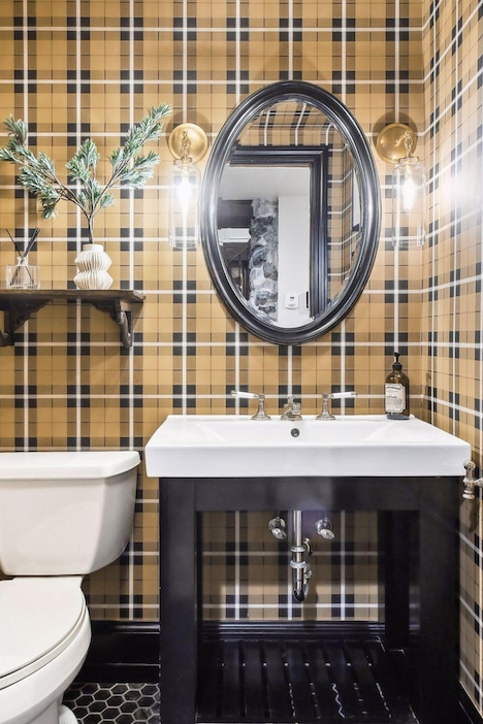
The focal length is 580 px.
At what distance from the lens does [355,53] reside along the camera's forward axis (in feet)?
6.42

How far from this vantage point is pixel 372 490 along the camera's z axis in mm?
1560

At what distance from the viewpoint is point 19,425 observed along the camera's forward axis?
6.67 ft

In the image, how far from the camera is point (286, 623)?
82.2 inches

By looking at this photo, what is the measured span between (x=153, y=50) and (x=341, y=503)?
1.62 metres

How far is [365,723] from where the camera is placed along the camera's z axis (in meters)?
1.62

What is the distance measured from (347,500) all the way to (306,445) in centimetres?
19

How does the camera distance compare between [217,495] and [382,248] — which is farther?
[382,248]

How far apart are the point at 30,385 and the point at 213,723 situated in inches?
46.3

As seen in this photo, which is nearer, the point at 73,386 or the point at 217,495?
the point at 217,495

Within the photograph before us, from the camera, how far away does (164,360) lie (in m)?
2.02

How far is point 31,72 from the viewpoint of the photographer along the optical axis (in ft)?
6.40

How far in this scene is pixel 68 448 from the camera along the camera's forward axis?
2.04 meters

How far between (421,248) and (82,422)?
1.34 meters

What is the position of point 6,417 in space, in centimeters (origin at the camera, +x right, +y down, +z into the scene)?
(-82, 19, 203)

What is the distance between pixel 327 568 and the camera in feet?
6.81

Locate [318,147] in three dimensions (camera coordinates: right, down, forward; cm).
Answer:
(27, -75, 196)

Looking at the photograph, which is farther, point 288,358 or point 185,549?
point 288,358

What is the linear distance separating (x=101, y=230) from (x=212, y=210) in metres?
0.39

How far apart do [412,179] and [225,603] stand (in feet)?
5.27

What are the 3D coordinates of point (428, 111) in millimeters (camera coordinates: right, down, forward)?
(645, -863, 1939)
